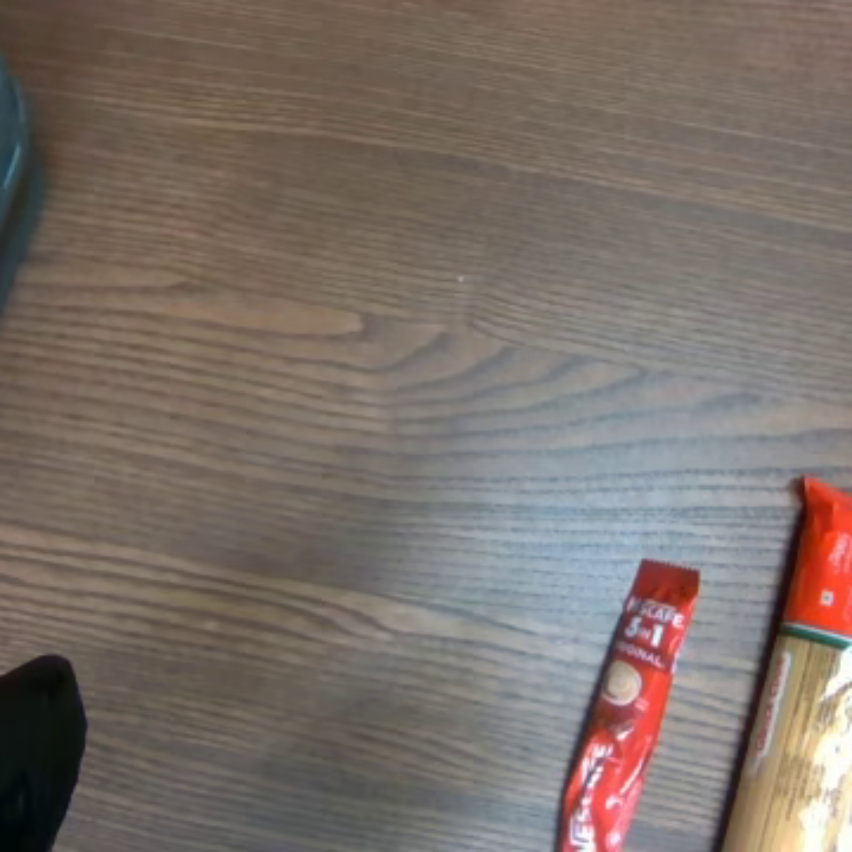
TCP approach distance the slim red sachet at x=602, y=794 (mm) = 139
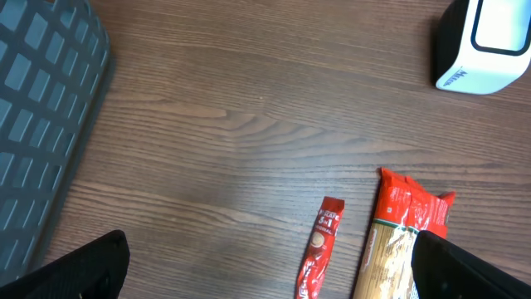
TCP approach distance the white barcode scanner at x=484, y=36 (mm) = 277
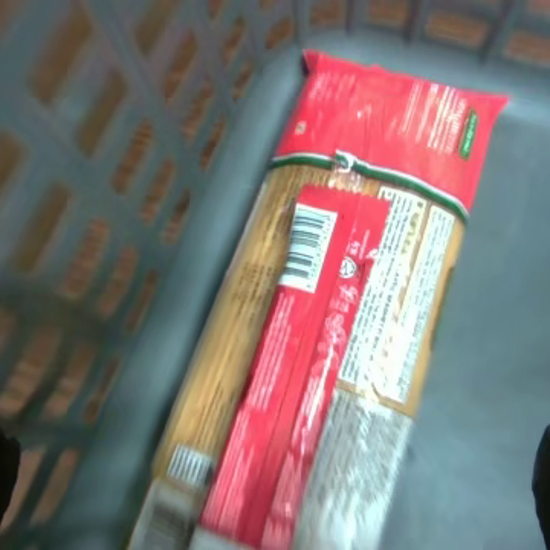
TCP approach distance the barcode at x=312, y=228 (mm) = 100
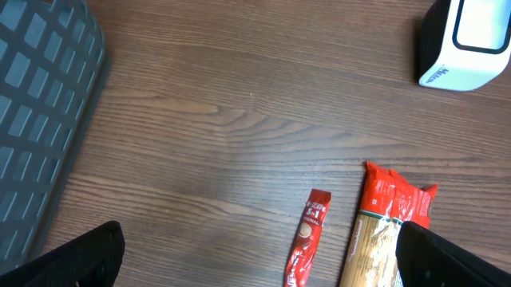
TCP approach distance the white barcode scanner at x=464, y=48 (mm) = 272
